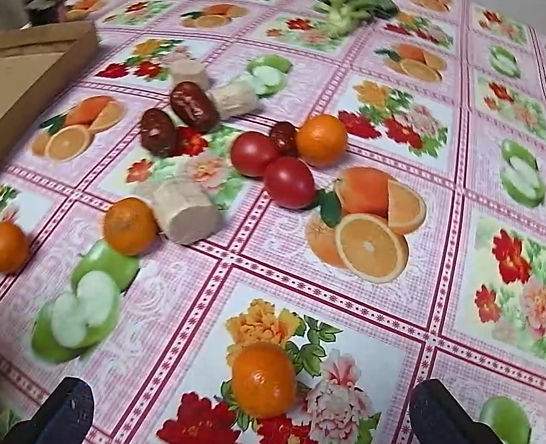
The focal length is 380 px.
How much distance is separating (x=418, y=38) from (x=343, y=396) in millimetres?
436

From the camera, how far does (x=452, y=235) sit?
0.233 meters

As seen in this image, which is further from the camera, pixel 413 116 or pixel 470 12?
pixel 470 12

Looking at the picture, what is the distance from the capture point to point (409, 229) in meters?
0.234

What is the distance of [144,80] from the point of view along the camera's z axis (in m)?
0.334

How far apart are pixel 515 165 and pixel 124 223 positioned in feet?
1.016

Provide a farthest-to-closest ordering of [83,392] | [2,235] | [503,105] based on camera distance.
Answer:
1. [503,105]
2. [2,235]
3. [83,392]

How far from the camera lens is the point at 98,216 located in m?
0.232

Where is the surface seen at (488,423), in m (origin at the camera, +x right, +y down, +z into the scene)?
(0.119, 0.102, 0.159)

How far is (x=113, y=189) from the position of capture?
246 mm

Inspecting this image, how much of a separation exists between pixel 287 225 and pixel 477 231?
13.2 centimetres

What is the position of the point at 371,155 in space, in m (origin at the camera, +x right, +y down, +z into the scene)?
(0.073, -0.051, 0.275)

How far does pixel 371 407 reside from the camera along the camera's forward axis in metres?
0.167

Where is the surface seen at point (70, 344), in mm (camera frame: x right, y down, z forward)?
(-110, 64, 177)

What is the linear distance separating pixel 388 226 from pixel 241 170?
3.98 inches

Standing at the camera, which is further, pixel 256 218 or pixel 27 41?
pixel 27 41

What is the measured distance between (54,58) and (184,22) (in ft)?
0.532

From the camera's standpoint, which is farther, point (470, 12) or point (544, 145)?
point (470, 12)

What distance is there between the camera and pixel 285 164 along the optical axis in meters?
0.228

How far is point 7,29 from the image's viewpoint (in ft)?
4.837

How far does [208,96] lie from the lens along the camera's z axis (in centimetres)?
27.9

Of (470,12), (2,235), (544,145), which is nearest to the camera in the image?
(2,235)

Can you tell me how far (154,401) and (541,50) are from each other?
668mm
